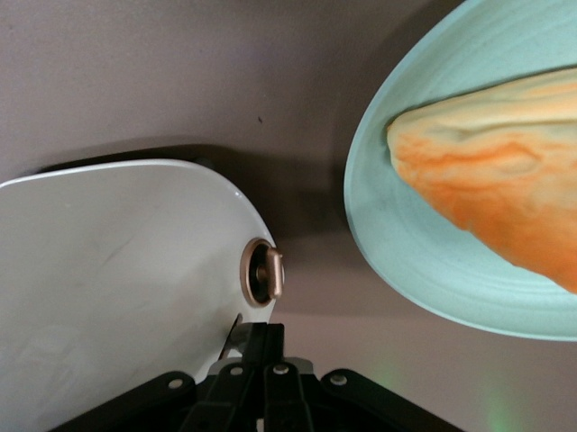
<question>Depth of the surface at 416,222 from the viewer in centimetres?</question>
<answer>about 19.5 centimeters</answer>
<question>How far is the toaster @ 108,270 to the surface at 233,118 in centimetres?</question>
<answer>about 9.7 centimeters</answer>
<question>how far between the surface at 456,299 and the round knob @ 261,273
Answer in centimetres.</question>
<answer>about 12.0 centimeters</answer>
